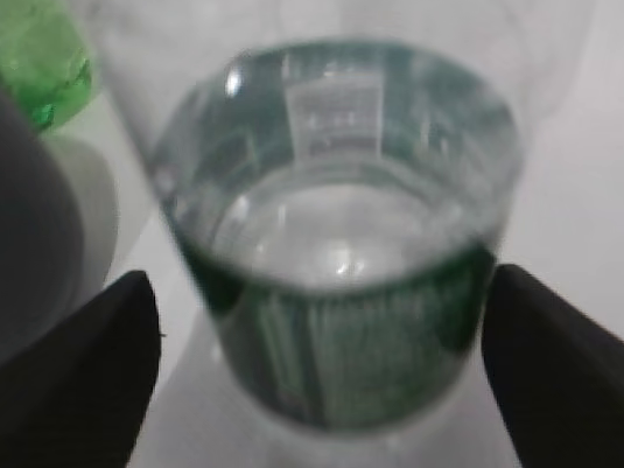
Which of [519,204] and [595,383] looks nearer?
[595,383]

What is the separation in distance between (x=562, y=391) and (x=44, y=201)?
0.122 meters

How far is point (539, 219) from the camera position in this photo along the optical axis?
170 millimetres

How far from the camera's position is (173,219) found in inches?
7.17

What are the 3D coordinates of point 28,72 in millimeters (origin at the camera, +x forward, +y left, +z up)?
(210, 103, 59)

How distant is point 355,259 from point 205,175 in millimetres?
62

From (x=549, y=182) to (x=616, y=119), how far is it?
0.134 ft

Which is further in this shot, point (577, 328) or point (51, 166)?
point (51, 166)

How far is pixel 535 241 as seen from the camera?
0.166 metres

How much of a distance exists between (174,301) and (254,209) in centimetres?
3.9

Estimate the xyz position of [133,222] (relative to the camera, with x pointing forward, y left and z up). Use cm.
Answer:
(18.2, 5.6, 0.4)

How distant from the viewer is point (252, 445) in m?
0.137

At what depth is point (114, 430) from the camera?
0.104 m

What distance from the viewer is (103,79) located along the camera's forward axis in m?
0.238

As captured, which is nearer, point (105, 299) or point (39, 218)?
point (105, 299)

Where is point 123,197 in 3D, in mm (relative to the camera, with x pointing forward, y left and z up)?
(189, 62, 12)

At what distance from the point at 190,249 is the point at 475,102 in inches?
4.48

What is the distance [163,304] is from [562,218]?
0.389 feet

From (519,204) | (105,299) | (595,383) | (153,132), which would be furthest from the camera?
(153,132)

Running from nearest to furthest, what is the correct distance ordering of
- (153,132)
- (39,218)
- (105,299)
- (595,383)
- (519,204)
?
(595,383) → (105,299) → (39,218) → (519,204) → (153,132)

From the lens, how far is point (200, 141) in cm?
20.6

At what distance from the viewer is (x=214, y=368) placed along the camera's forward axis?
5.89 inches

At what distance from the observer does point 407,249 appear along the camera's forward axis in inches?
6.62
